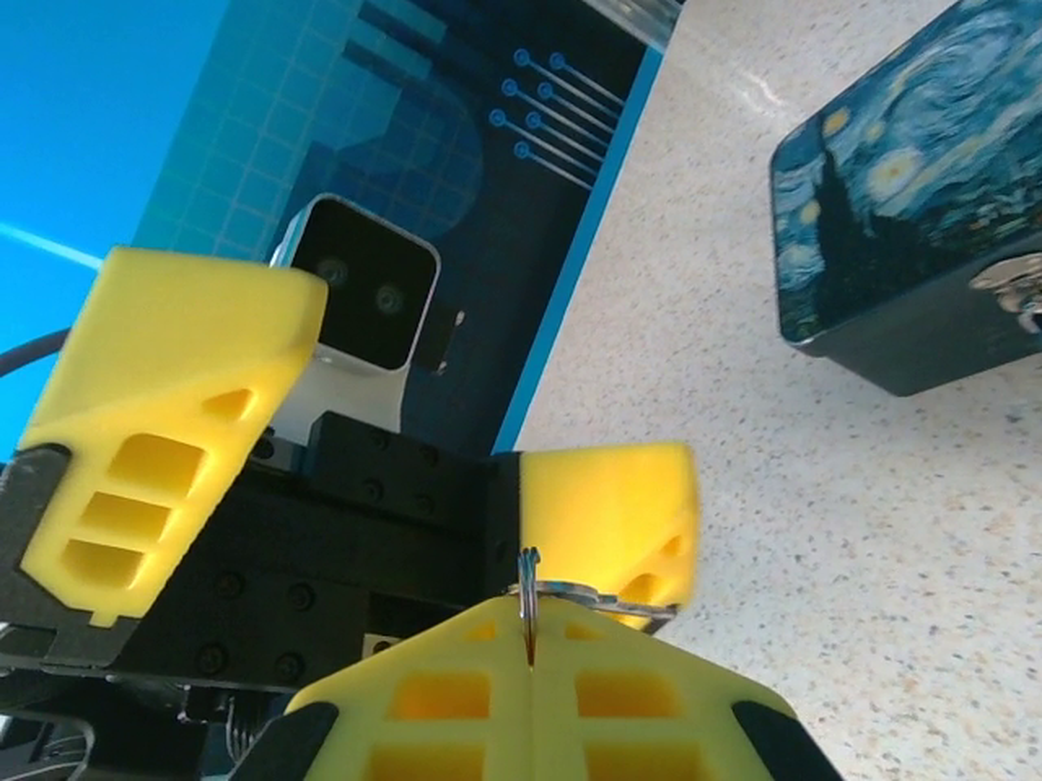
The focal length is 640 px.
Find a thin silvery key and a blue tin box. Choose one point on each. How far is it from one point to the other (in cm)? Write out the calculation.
Thin silvery key: at (627, 607), depth ≈ 13.8 cm
Blue tin box: at (904, 244), depth ≈ 24.3 cm
Gap across the image ≈ 16.2 cm
Depth gap = 24.3 − 13.8 = 10.5 cm
Distance = √(gap across the image² + depth gap²) = √(16.2² + 10.5²) = 19.3 cm
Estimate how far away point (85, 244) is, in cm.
57.8
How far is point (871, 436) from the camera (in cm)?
31.1
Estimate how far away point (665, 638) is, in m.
0.385
